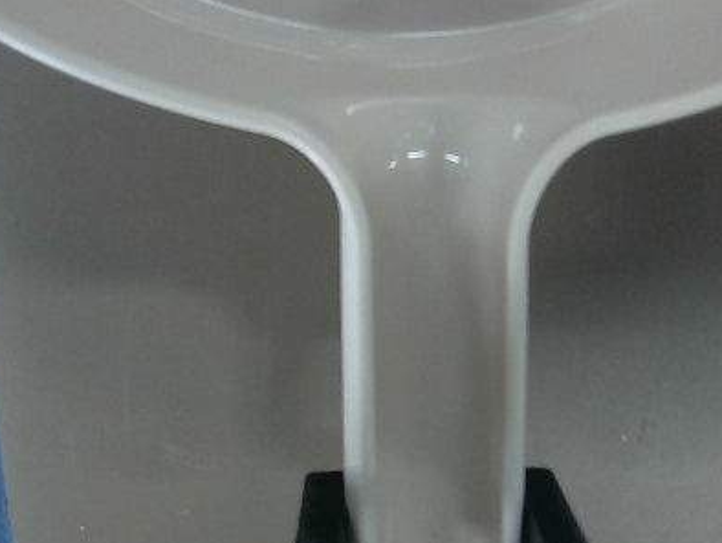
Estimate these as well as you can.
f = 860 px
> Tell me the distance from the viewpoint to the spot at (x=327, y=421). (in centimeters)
Roughly 22.6 cm
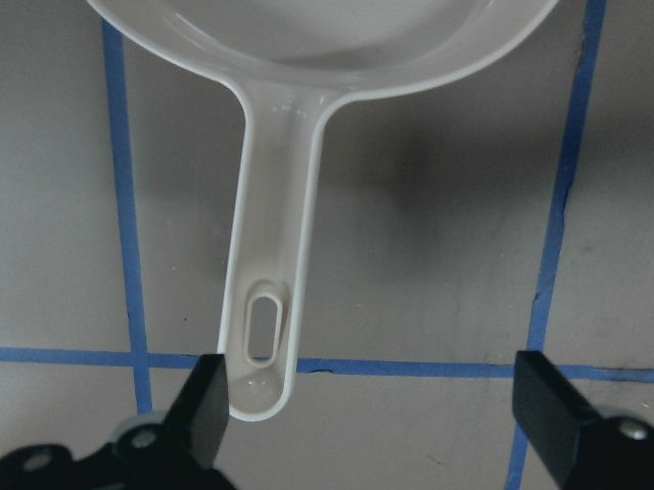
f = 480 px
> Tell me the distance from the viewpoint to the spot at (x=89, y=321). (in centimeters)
Roughly 28.2 cm
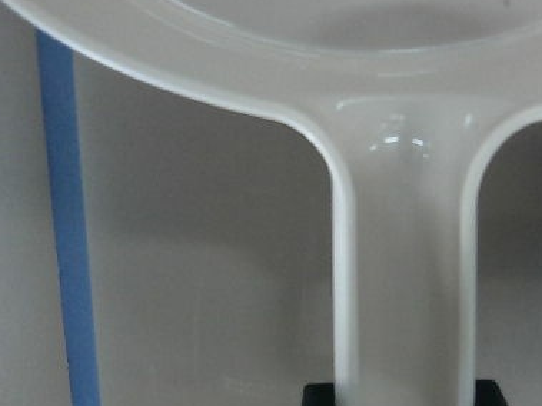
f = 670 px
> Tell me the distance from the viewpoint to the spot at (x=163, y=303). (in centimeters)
Roughly 22.6 cm
